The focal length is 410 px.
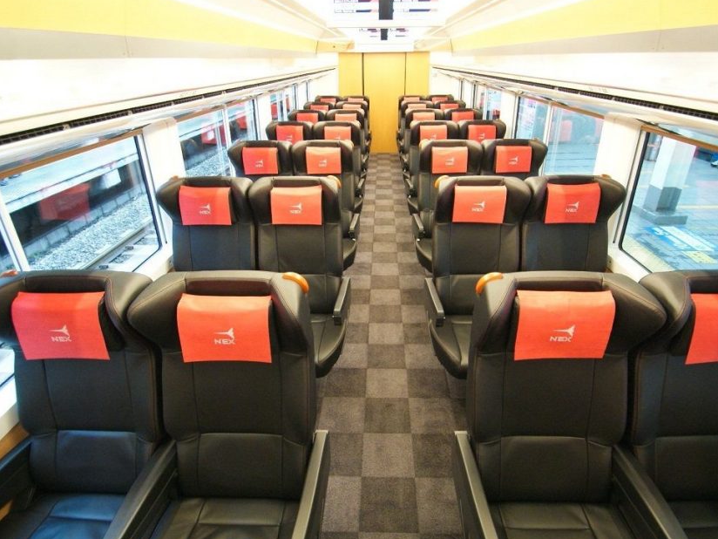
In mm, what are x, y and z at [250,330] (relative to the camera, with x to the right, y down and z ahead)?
(-352, 200, 1384)

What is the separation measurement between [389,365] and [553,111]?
11.9ft

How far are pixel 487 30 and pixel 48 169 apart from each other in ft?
26.2

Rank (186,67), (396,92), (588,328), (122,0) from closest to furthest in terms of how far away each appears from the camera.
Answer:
(588,328) → (122,0) → (186,67) → (396,92)

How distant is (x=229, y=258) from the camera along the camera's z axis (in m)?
2.75

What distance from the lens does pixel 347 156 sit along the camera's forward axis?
3.91 m

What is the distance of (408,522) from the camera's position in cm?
199

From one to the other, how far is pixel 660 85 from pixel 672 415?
139 centimetres

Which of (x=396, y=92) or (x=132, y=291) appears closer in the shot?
(x=132, y=291)

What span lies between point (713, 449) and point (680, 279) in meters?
0.67

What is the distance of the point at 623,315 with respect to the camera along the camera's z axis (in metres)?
1.28

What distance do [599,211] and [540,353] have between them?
1.62 m

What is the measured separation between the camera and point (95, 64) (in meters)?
2.13

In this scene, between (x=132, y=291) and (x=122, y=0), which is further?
(x=122, y=0)

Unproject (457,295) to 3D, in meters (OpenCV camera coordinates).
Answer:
(0.66, 0.17, 2.72)

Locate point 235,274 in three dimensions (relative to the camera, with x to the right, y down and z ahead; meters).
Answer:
(-0.42, 0.02, 1.45)

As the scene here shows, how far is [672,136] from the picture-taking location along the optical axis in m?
2.32

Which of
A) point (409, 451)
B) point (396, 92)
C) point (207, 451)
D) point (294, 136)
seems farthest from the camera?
point (396, 92)

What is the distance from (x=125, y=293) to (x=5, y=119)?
604 millimetres

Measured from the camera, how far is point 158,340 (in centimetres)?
147

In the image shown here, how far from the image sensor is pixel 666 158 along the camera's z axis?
20.2 ft

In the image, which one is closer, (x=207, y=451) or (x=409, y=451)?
(x=207, y=451)

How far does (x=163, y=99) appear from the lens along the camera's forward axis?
2.39 m
